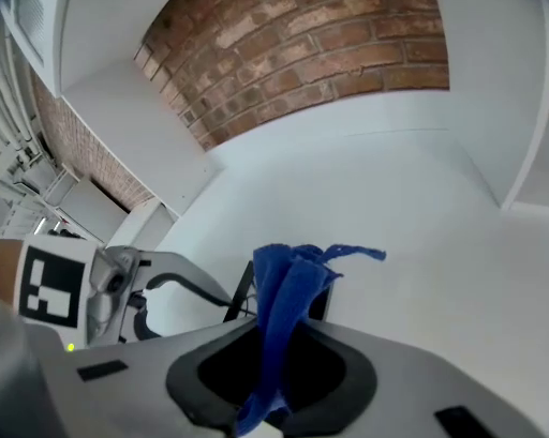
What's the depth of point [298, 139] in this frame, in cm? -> 39.8
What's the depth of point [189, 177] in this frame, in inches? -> 19.6
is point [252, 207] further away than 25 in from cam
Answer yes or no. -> No
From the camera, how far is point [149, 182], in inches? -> 15.6
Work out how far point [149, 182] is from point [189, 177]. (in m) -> 0.129
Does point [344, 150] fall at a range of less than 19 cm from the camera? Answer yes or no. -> No
